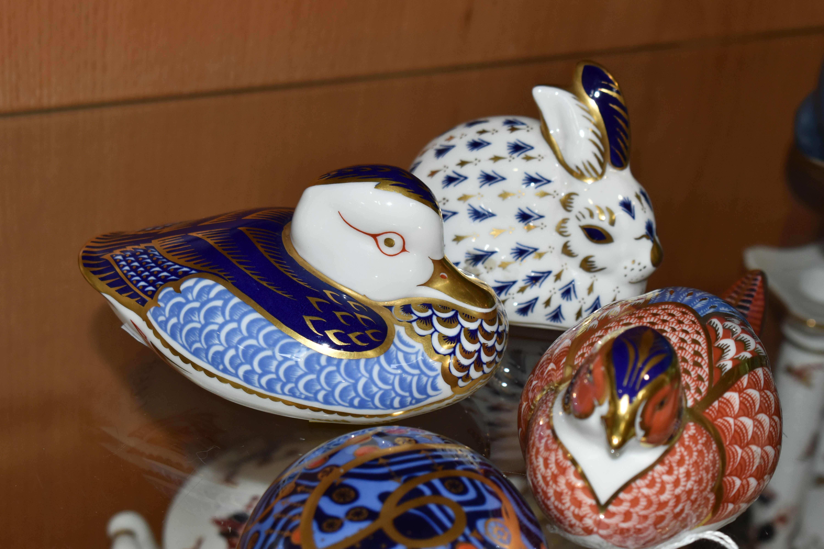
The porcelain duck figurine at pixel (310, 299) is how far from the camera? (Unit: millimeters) I'd estimate 314 millimeters.
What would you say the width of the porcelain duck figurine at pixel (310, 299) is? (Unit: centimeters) Around 5.9 centimeters, I'd say.
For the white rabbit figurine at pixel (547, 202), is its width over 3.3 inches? no
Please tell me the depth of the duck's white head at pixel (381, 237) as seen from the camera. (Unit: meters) Close to 0.317 meters.
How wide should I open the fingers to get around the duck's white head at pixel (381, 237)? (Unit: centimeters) Something like 3.2 centimeters.
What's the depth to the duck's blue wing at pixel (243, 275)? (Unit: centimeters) It's roughly 31.6 centimeters from the lens.
